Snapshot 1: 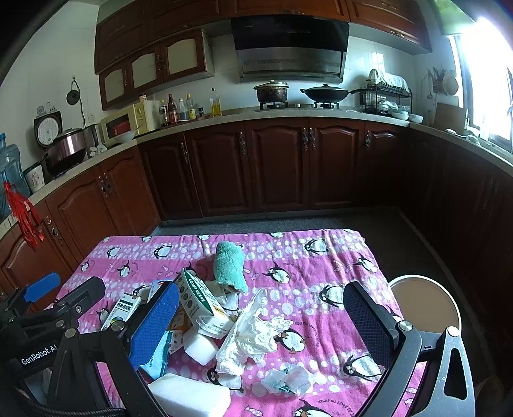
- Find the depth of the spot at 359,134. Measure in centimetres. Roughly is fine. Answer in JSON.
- {"answer_cm": 110}
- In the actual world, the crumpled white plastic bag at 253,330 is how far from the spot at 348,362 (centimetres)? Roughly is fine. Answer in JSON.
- {"answer_cm": 15}
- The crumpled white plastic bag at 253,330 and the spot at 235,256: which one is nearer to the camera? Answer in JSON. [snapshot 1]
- {"answer": "crumpled white plastic bag at 253,330"}
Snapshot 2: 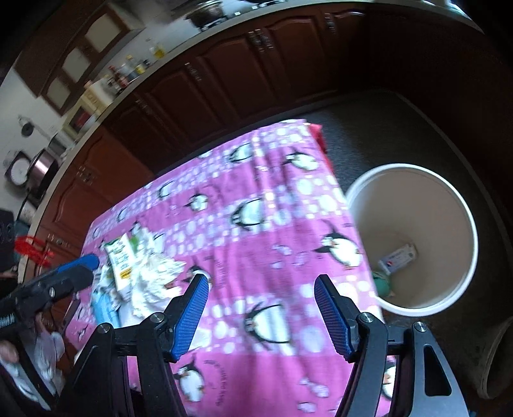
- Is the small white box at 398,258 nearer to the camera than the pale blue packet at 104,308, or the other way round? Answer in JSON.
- {"answer": "pale blue packet"}
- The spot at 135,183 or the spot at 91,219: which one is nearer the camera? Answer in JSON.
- {"answer": "spot at 91,219"}
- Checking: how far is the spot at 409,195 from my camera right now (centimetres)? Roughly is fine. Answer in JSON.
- {"answer_cm": 33}
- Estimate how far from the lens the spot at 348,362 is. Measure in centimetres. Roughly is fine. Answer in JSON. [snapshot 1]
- {"answer_cm": 21}
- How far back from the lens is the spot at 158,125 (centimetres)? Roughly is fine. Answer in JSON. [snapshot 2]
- {"answer_cm": 111}
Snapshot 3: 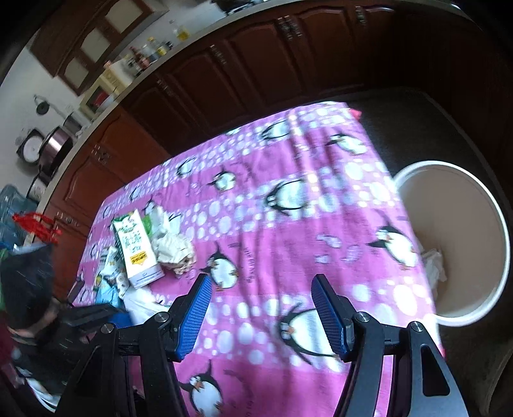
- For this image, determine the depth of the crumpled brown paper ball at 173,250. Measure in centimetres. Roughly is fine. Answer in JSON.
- {"answer_cm": 22}
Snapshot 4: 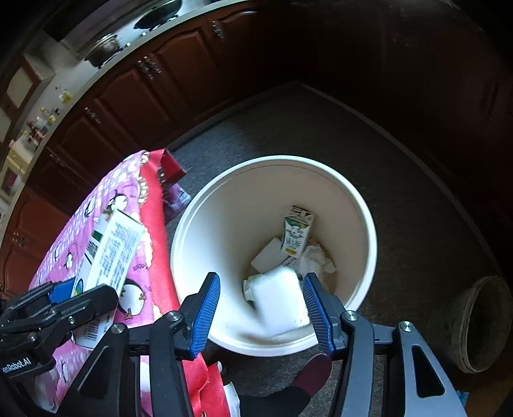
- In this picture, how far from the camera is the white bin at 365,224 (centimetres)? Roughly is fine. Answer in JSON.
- {"answer_cm": 21}
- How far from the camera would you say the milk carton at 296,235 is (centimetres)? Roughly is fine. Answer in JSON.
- {"answer_cm": 38}
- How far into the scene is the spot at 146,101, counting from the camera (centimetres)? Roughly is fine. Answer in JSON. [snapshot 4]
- {"answer_cm": 84}
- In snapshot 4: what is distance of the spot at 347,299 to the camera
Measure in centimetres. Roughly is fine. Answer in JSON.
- {"answer_cm": 20}
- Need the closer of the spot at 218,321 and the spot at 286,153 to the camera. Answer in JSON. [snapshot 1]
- {"answer": "spot at 218,321"}
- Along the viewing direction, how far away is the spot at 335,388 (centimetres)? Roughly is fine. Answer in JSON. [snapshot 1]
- {"answer_cm": 18}
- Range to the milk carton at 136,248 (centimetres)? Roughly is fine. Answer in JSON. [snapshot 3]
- {"answer_cm": 24}
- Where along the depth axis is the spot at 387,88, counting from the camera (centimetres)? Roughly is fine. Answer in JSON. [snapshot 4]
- {"answer_cm": 53}
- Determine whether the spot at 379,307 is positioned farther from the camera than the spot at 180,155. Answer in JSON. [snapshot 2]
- {"answer": false}
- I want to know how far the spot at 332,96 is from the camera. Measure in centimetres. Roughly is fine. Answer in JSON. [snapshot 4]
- {"answer_cm": 92}
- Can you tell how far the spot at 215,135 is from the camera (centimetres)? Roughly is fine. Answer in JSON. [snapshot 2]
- {"answer_cm": 128}
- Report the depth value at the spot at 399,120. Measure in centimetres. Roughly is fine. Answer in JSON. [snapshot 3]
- {"answer_cm": 81}
